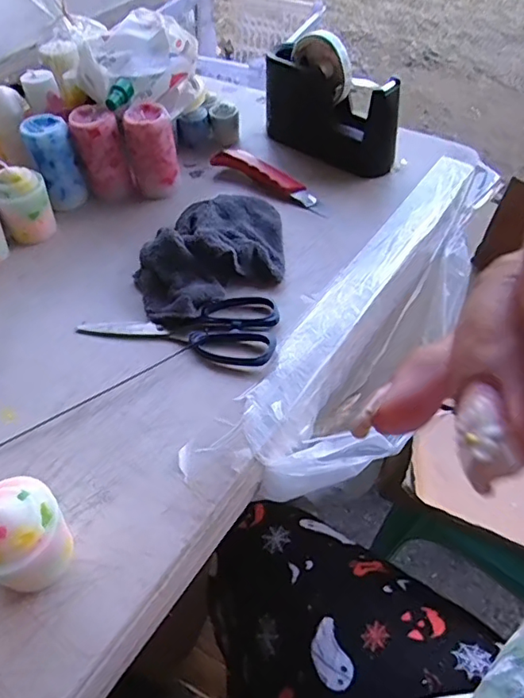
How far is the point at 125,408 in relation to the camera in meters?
0.441

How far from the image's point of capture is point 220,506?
390mm

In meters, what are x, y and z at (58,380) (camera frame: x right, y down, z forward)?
(-0.175, 0.027, 0.464)

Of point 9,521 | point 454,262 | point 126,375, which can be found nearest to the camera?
point 9,521

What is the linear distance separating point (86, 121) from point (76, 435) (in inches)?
14.33

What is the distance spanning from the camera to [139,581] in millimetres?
355

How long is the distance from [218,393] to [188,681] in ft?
1.725

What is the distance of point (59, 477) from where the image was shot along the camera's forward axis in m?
0.398

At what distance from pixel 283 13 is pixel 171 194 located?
82.6 centimetres

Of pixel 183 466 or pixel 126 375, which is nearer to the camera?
pixel 183 466

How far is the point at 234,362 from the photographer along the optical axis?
1.519 feet

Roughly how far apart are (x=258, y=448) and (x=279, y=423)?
0.029 meters

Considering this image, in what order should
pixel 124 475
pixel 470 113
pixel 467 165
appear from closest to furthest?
pixel 124 475 → pixel 467 165 → pixel 470 113

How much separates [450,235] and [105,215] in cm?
40.3

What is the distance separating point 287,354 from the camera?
47.0cm

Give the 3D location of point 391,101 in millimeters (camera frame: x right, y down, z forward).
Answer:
(144, -274, 601)

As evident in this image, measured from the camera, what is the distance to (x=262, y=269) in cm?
52.5

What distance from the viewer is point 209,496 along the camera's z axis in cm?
39.1

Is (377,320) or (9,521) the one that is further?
(377,320)

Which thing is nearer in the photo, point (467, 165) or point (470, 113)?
point (467, 165)

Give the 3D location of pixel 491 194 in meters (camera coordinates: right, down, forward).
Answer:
(0.272, -0.183, 0.641)

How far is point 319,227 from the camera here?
59.8 centimetres

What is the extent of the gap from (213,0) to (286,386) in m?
1.182
